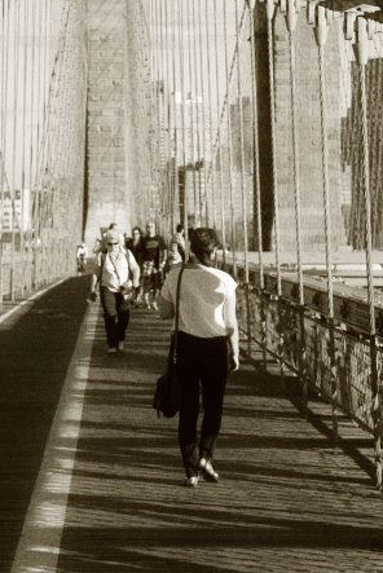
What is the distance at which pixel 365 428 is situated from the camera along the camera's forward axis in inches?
364

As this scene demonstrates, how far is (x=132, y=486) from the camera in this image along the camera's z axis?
7770mm

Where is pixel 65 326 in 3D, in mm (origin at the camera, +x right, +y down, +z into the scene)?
(-1585, 505, 20903)

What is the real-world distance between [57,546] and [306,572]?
3.23 feet

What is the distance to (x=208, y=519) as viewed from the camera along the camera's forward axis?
22.9 feet

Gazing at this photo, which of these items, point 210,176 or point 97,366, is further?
point 210,176

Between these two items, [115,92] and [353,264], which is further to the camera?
[115,92]

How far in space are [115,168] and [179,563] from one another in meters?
41.3

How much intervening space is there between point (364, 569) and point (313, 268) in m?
24.5

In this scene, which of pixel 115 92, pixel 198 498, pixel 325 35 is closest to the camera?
pixel 198 498

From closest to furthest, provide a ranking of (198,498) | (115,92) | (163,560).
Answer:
(163,560)
(198,498)
(115,92)

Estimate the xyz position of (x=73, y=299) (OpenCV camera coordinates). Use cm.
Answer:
(-207, 23, 2911)

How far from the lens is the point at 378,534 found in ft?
21.9

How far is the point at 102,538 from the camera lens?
255 inches

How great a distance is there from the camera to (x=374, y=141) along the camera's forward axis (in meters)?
28.0

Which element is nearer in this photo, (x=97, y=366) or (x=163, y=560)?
(x=163, y=560)

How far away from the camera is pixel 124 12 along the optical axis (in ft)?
148

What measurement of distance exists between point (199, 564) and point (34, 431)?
13.4ft

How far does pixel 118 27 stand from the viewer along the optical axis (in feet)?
148

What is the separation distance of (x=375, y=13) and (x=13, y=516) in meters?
2.97

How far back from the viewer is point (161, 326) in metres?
21.1

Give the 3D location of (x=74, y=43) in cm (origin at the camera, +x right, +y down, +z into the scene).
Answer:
(-312, -650, 4410)

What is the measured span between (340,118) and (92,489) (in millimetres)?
32767
